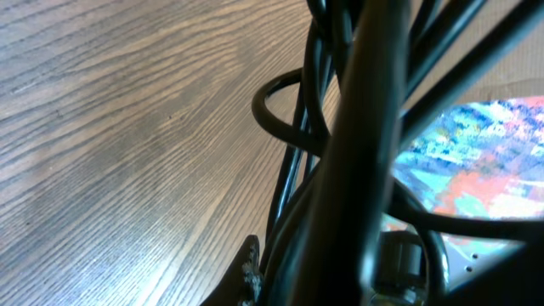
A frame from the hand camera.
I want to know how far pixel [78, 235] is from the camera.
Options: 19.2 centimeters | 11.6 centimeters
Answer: 19.2 centimeters
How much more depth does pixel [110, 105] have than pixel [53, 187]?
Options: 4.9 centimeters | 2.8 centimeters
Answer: 2.8 centimeters
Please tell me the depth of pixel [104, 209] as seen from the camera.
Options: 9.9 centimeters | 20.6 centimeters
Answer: 20.6 centimeters
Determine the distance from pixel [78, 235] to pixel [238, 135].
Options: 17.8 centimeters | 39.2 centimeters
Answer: 17.8 centimeters
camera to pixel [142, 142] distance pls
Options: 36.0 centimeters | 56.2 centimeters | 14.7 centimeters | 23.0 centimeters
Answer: 23.0 centimeters
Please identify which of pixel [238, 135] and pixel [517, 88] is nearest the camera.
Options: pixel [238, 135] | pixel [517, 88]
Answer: pixel [238, 135]
